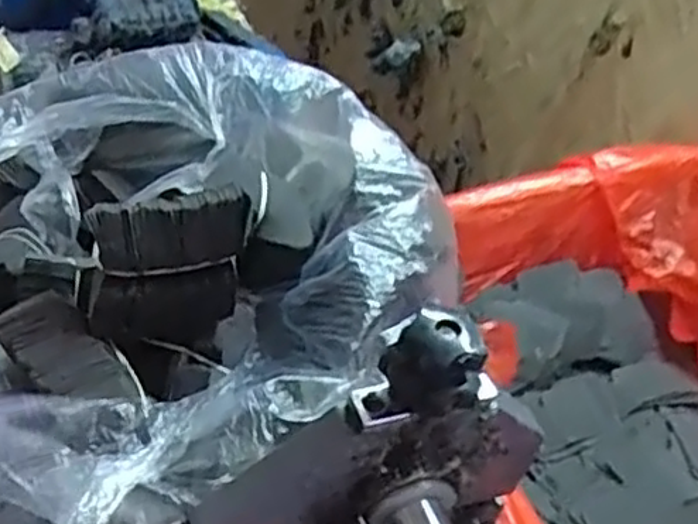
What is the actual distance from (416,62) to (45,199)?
25.07 inches

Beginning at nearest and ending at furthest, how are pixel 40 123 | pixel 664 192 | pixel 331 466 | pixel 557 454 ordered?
pixel 331 466 < pixel 40 123 < pixel 557 454 < pixel 664 192

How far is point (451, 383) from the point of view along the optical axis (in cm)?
39.8

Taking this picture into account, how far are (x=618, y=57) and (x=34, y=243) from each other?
55.9 cm

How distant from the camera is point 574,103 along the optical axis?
93.8cm

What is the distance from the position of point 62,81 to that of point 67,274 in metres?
0.177

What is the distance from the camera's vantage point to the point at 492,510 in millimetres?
524

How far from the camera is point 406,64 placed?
116.5 cm

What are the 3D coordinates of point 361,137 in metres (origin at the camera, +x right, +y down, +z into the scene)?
(0.004, -0.082, 0.611)

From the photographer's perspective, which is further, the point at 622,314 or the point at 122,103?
the point at 622,314

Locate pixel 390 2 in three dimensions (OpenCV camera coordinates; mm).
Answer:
(41, -329, 1191)

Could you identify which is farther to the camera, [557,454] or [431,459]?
[557,454]

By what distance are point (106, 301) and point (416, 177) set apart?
0.748ft

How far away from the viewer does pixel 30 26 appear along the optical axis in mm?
768

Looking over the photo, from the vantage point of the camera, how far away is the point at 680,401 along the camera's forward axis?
0.723m

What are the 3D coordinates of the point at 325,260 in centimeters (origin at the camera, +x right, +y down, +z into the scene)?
(-1.8, 0.1, 57.8)

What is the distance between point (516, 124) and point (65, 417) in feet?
2.303

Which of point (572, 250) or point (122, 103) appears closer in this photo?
point (122, 103)

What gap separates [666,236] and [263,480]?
0.502 m

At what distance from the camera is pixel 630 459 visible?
0.692 m

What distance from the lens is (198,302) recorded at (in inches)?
21.31

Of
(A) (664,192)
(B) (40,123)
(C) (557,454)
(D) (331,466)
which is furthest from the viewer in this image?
(A) (664,192)

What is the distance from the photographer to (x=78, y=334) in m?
0.516
